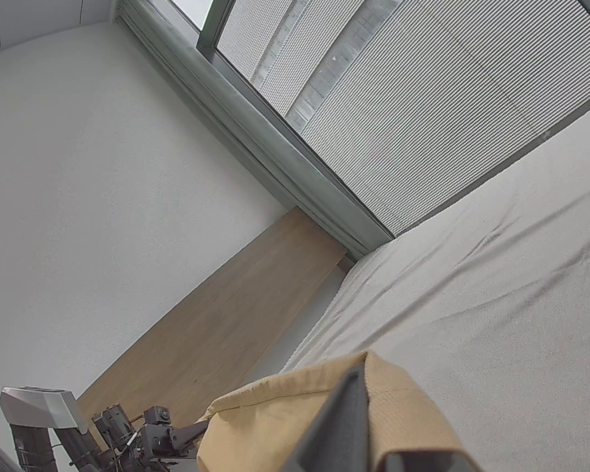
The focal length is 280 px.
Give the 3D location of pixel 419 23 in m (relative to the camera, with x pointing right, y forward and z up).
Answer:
(0.445, 0.867, 0.844)

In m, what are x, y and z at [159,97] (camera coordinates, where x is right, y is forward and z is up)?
(-0.884, 1.642, 0.829)

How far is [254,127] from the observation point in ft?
4.758

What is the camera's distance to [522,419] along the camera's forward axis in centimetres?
22.6

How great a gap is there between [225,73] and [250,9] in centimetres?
39.3

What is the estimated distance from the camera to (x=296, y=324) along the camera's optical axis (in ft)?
4.361

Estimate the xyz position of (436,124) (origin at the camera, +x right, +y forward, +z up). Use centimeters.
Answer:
(57.9, 104.1, 47.8)

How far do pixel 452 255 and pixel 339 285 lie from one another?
913 mm

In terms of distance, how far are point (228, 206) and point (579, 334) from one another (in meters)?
1.510

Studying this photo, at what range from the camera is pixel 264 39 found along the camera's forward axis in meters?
1.365

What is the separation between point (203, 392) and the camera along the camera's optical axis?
3.314 feet

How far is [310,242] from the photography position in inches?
60.87

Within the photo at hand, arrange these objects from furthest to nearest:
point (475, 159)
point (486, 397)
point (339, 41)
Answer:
point (339, 41) > point (475, 159) > point (486, 397)

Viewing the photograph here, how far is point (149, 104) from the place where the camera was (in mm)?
1588

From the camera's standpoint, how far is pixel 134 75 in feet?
5.320

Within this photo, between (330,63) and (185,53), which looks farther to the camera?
(185,53)

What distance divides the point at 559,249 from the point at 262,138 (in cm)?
137.6

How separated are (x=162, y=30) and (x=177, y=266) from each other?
1.398 meters

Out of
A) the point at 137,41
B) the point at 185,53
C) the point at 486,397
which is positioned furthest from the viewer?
the point at 137,41

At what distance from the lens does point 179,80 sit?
1590 mm

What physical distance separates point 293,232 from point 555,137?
1.270 meters

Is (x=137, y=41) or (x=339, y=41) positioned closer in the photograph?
(x=339, y=41)

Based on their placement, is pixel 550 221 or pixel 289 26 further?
pixel 289 26
